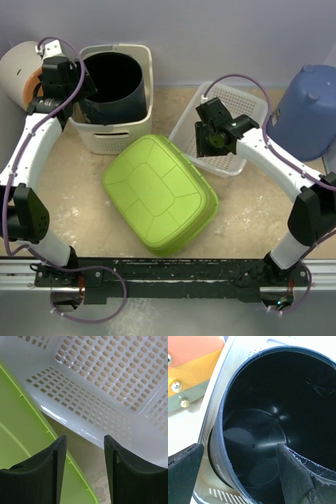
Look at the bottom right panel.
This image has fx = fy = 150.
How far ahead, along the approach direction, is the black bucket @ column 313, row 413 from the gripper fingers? 0.128 meters.
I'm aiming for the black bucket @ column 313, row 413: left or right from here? Right.
